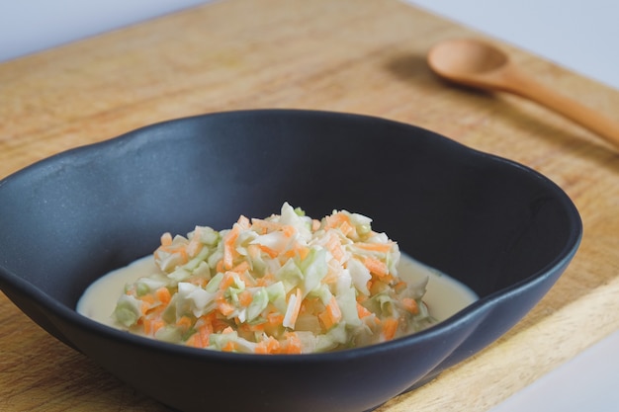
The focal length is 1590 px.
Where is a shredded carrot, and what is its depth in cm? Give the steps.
Location: (230, 246)
Edge pixels: (226, 269), (234, 224)
Span in pixels = sqrt((234 - 226)^2 + (269 - 224)^2) = 46 px
True span ≈ 1.4 cm
Distance = focal length * true span / span in pixels = 1590 * 1.4 / 46 = 48.4 cm
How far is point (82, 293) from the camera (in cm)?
53.3
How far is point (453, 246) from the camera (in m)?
0.553
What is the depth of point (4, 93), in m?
0.688
